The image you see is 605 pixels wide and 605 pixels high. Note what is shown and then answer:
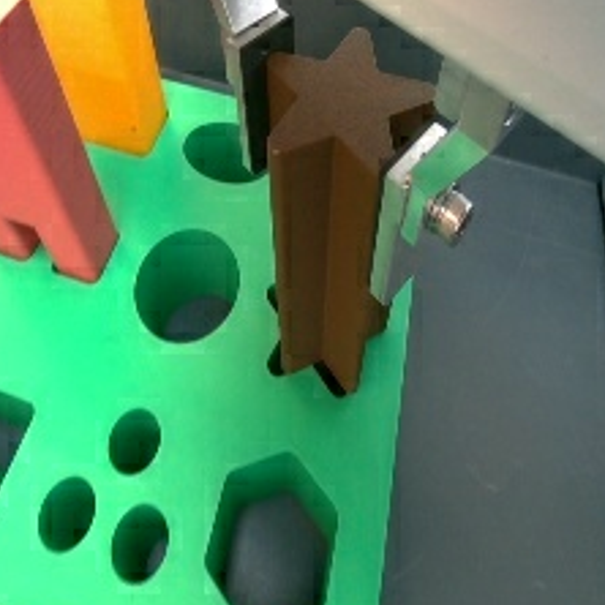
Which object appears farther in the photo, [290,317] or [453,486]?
[453,486]

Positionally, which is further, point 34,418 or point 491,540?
point 491,540

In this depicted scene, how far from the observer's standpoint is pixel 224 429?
186 millimetres

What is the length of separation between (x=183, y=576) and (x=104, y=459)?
0.050m

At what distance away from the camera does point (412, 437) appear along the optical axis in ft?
0.785

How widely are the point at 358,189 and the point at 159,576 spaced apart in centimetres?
13.0

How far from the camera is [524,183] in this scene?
321 mm

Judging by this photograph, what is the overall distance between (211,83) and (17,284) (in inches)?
8.16

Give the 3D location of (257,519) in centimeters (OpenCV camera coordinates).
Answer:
(-2.3, 8.2, 21.6)

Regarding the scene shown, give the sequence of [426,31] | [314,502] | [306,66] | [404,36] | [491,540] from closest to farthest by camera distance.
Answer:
[426,31] → [306,66] → [314,502] → [491,540] → [404,36]

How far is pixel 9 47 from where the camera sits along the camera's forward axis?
140 millimetres

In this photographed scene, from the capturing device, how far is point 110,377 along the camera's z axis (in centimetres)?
19.4

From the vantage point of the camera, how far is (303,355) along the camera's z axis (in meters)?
0.187

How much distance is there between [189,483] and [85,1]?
170 mm

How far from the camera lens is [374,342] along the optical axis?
0.206 m

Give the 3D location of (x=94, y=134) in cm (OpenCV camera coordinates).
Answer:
(-12.3, -7.5, 24.9)

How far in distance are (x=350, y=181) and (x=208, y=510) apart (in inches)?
4.48

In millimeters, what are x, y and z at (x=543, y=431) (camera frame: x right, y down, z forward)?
(139, 56, 243)

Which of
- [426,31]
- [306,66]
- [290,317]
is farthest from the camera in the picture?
[290,317]

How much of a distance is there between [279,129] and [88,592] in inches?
5.68

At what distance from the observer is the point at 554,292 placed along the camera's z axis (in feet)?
0.925

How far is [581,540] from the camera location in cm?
22.0
